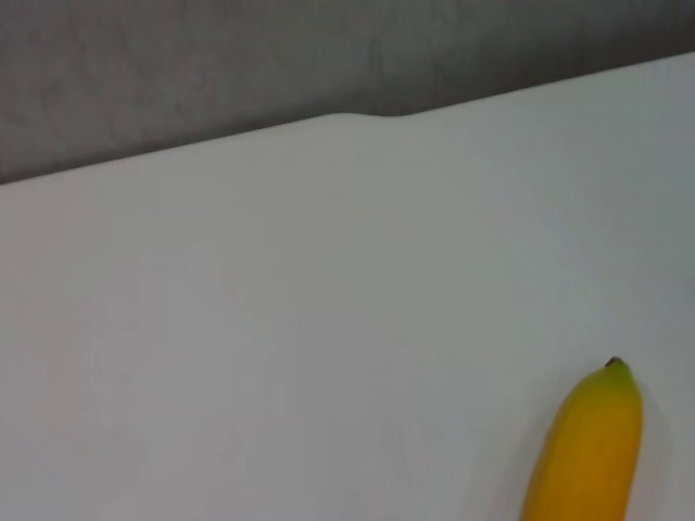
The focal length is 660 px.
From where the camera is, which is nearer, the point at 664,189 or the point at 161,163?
the point at 664,189

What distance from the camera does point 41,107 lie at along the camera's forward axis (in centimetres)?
48.8

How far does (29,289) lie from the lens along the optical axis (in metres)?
0.43

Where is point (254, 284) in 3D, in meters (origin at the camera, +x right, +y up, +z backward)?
(-0.052, -0.013, -0.405)

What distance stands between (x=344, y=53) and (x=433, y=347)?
0.816ft

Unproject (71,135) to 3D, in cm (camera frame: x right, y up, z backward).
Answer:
(-20.5, 9.8, -50.8)

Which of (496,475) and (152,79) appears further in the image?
(152,79)

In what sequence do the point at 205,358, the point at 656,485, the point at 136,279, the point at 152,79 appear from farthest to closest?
the point at 152,79 → the point at 136,279 → the point at 205,358 → the point at 656,485

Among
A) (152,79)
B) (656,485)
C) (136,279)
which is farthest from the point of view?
(152,79)

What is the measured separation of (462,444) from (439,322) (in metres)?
0.07

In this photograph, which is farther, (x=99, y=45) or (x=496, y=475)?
(x=99, y=45)

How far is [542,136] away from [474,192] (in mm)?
75

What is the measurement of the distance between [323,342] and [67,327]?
0.524 ft

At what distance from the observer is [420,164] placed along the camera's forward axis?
18.30 inches

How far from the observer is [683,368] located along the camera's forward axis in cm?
32.2

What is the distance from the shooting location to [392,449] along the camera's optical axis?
1.024 feet

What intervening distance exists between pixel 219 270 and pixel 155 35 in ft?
0.57

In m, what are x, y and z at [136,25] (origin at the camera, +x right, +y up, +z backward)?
(-0.139, 0.162, -0.454)

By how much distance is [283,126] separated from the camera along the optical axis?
0.53 metres

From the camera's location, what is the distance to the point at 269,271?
41.1 cm

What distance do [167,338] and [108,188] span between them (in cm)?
17.2

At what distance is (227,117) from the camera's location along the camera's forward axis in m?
0.52

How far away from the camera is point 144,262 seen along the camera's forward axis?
0.43 meters
